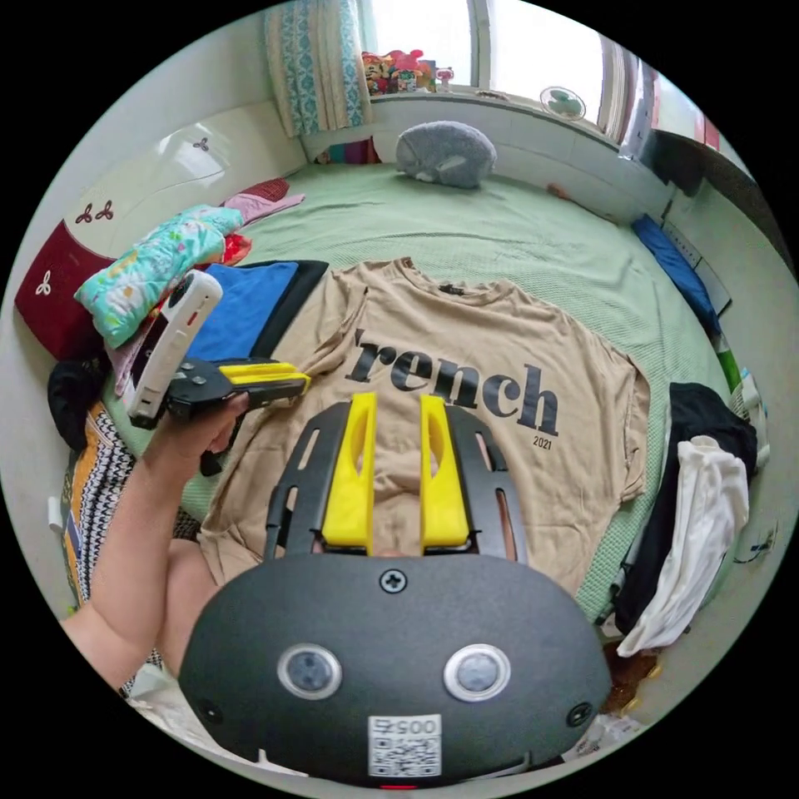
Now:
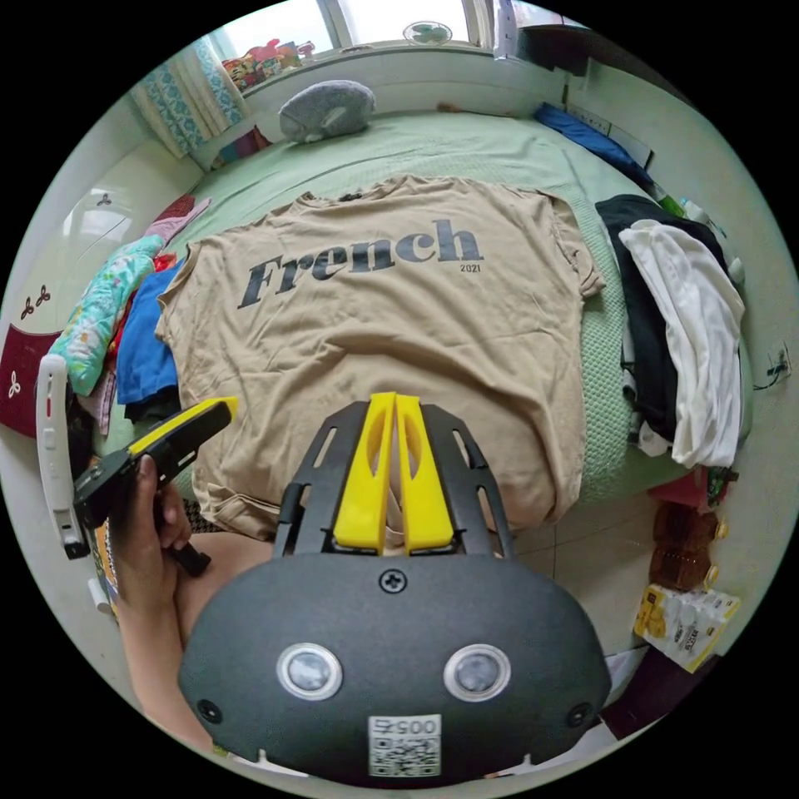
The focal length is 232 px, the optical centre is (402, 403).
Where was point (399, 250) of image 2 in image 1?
[485, 392]
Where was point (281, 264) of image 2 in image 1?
[360, 341]
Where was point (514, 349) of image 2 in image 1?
[544, 540]
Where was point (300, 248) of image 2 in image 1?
[384, 331]
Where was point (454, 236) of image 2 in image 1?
[539, 395]
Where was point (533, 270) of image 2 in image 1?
[593, 463]
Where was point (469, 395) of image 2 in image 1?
hidden
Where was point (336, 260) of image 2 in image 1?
[420, 371]
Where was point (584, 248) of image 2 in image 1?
[644, 443]
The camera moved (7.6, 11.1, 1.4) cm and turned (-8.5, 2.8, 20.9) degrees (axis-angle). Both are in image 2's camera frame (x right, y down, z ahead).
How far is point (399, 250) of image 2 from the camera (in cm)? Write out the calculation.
Match in image 1: (485, 392)
Lens distortion: too large to triangulate
Depth ≈ 26.7 cm
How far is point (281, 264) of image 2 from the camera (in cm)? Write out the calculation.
Match in image 1: (360, 341)
Lens distortion: too large to triangulate
Depth ≈ 29.6 cm
